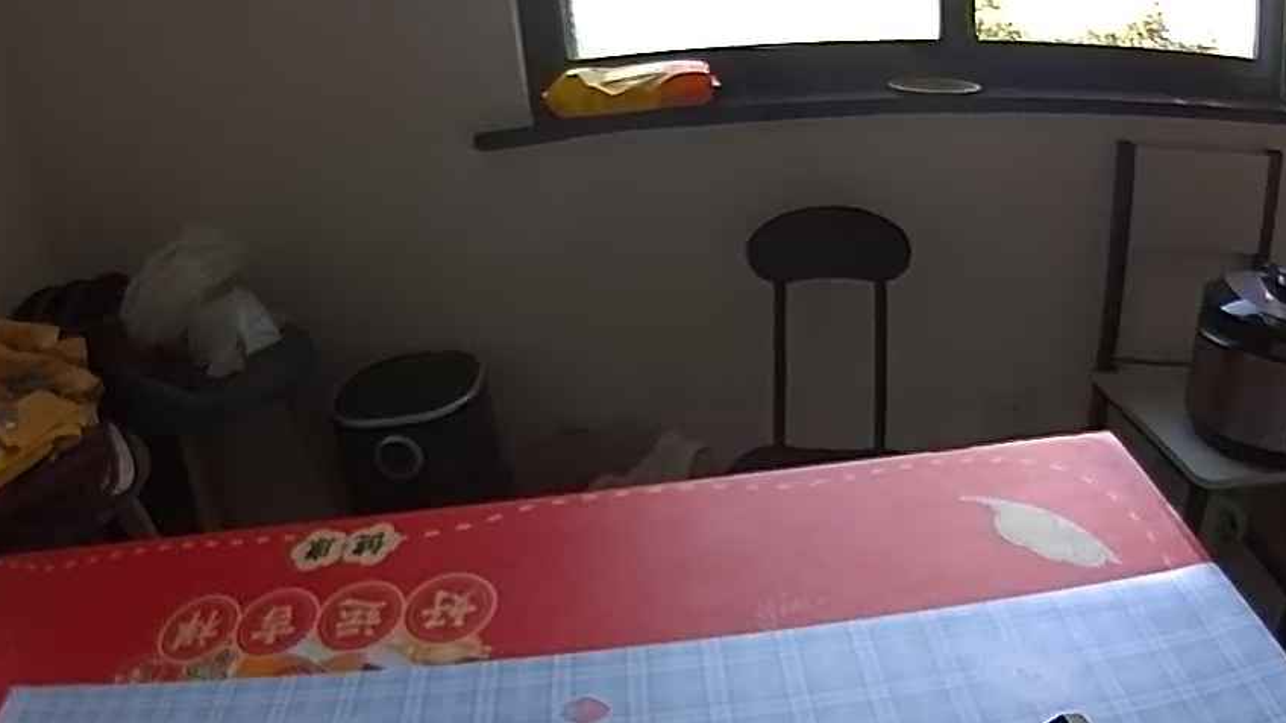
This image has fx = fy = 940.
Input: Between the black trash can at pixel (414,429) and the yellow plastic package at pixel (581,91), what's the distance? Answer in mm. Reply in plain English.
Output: The Euclidean distance from the black trash can at pixel (414,429) to the yellow plastic package at pixel (581,91) measures 550 mm.
